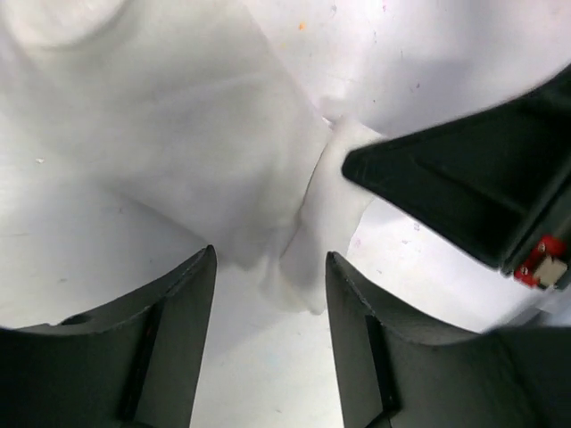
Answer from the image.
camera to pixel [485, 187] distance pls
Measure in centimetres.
About 13.5 cm.
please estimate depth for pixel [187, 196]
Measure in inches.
About 6.2 in.
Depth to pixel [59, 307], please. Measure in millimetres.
About 141 mm.
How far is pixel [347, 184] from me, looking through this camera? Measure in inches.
About 7.4 in.
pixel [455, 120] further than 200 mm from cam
No.
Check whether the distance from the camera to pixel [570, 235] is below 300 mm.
Yes.
